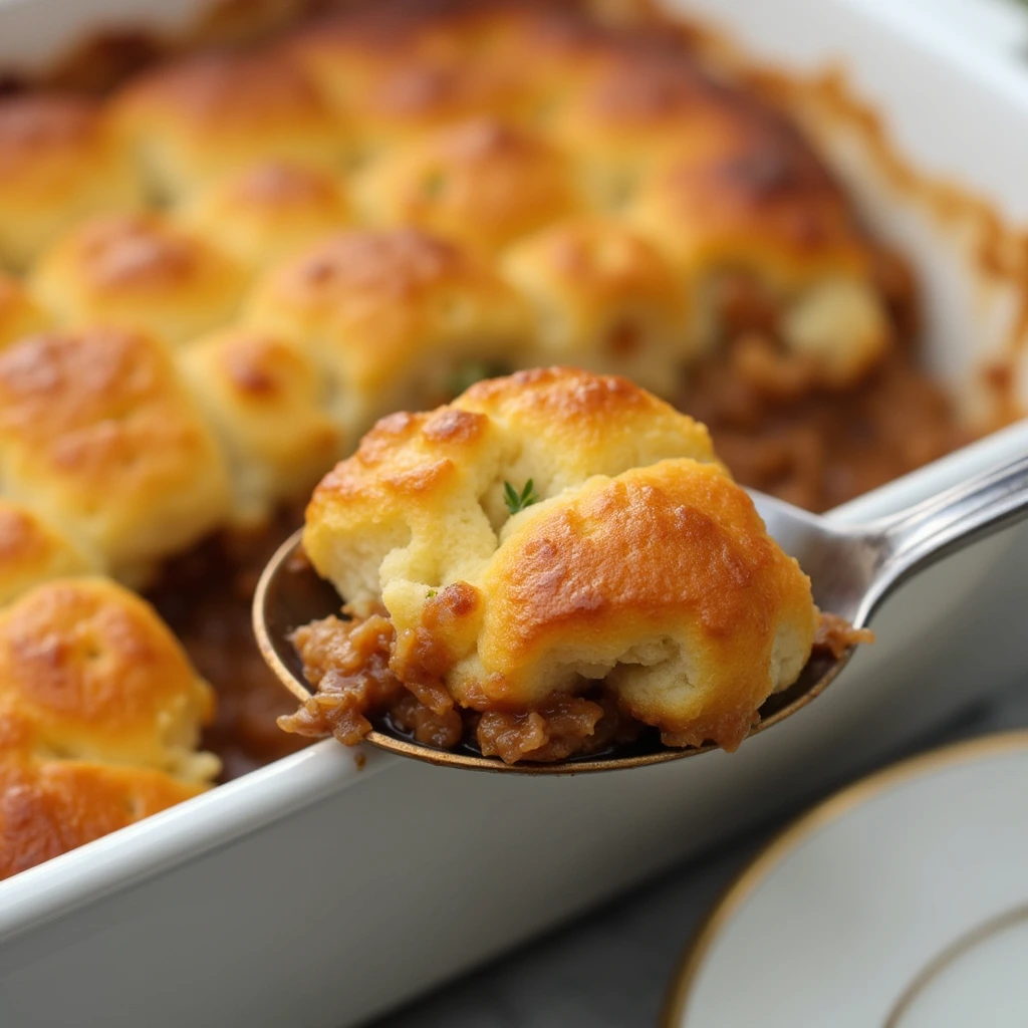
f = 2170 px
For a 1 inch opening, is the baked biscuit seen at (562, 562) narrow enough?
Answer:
No
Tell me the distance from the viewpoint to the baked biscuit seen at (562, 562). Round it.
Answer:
Approx. 10 inches
